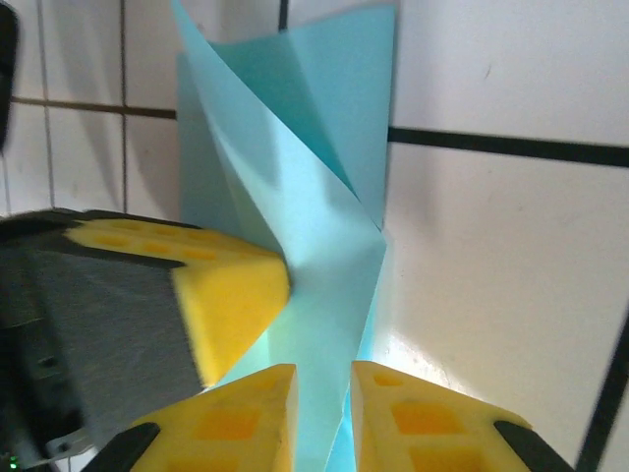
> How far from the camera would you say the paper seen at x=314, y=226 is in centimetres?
11.7 cm
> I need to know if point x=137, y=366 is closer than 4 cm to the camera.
no
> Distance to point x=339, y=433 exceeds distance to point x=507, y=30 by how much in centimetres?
4.4 cm
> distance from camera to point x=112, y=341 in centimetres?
9.5 cm
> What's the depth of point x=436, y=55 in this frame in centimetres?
9.0 cm
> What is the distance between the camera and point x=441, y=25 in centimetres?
8.8 cm
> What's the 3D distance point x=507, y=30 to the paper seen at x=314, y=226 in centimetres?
6.8 cm
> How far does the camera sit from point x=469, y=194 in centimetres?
8.9 cm
